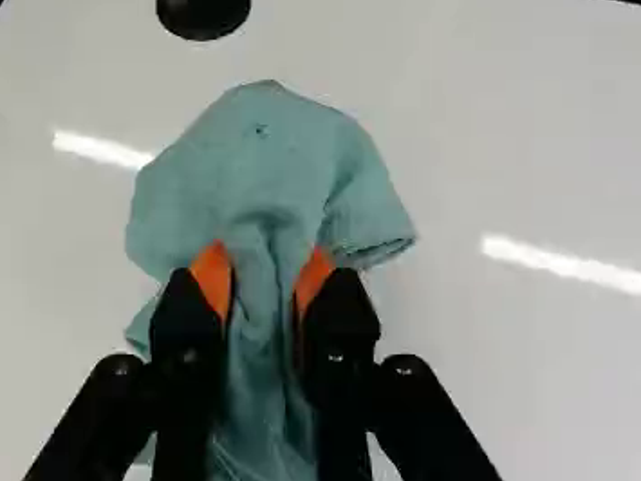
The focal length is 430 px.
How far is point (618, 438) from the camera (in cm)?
25.8
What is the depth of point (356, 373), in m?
0.109
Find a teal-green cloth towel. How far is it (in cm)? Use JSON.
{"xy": [275, 176], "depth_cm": 13.7}
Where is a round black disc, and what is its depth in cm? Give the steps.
Pixel: (203, 4)
Edge pixels: (156, 5), (250, 5)
Span in the image = 250 − 156 = 94 px
Real span ≈ 8.6 cm
Depth = focal length × real span / span in the image = 430 × 8.6 / 94 = 39.3 cm
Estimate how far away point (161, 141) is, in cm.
33.8
